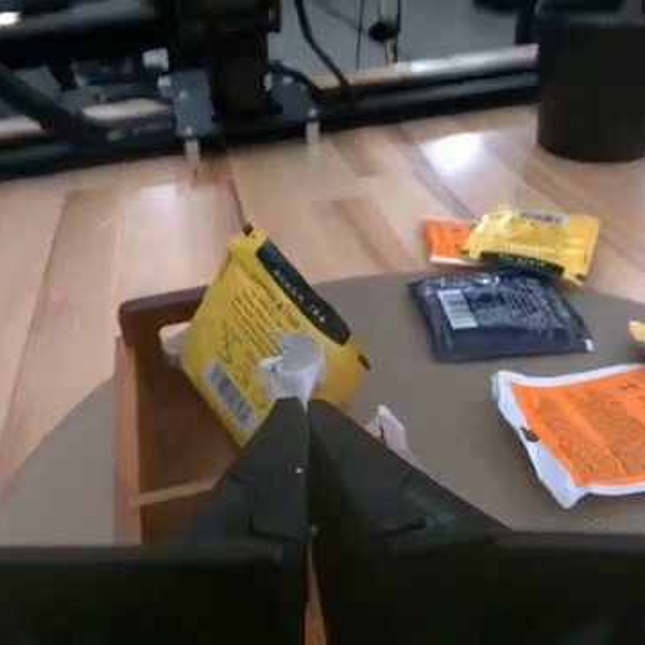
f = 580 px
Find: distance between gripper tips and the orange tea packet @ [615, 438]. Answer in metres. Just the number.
0.177
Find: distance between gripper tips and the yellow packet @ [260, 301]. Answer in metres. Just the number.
0.092
